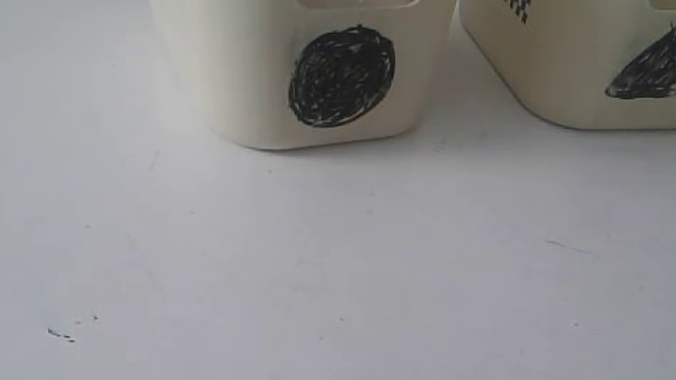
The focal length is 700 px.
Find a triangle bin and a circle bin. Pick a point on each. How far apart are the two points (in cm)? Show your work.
Triangle bin: at (637, 56), depth ≈ 51.2 cm
Circle bin: at (303, 61), depth ≈ 44.0 cm
Offset across the image ≈ 23.9 cm
Depth offset = 51.2 − 44.0 = 7.2 cm
Distance = √(offset across the image² + depth offset²) = √(23.9² + 7.2²) = 25.0 cm
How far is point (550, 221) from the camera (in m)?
0.458
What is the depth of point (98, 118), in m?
0.485
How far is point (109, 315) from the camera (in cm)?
34.5
